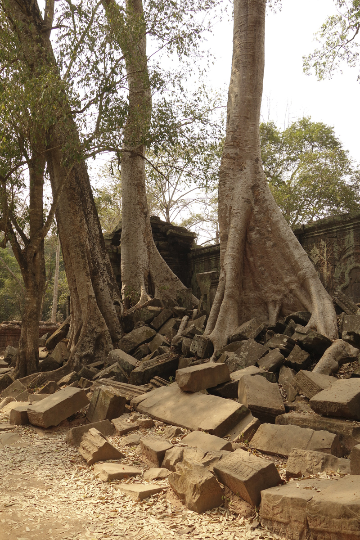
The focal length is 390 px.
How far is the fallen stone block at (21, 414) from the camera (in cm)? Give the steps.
Edge pixels: (20, 402), (20, 425)
Actual span: about 21.9 cm
Span in pixels = 425 - 402 = 23 px
Depth = focal length * actual span / span in pixels = 390 * 21.9 / 23 = 371.3 cm
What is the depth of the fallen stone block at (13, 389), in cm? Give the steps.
Edge pixels: (3, 398), (21, 383)
Actual span: about 32.0 cm
Span in pixels = sqrt((21 - 3)^2 + (398 - 383)^2) = 23 px
Depth = focal length * actual span / span in pixels = 390 * 32.0 / 23 = 542.6 cm
